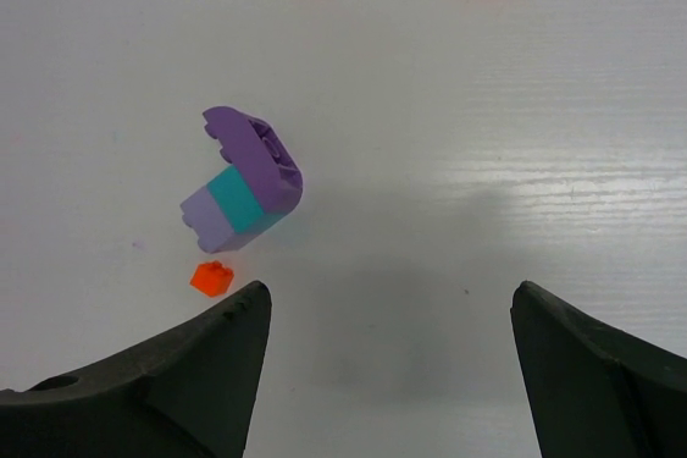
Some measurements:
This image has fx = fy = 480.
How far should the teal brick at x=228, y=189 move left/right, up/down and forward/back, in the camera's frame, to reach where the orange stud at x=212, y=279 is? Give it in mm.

17 millimeters left, 49 millimeters down, 22 millimeters forward

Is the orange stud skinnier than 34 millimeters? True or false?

true

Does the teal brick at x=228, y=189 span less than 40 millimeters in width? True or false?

true

